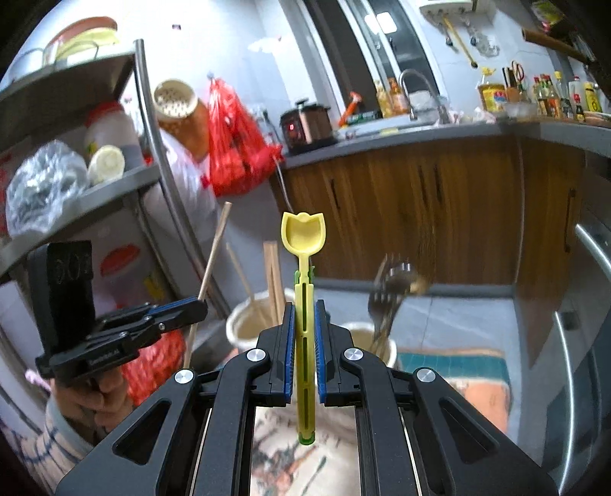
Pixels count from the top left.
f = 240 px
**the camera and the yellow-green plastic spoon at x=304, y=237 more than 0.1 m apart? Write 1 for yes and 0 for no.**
1

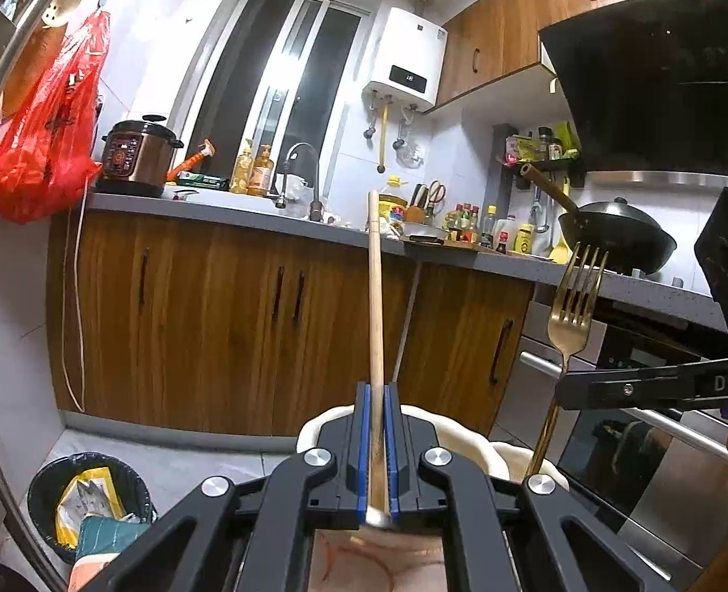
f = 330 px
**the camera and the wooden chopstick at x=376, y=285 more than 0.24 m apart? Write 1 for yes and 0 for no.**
0

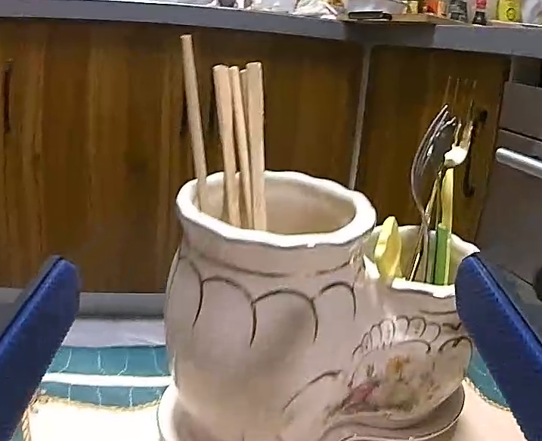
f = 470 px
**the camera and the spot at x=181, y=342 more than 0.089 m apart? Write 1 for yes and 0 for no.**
1

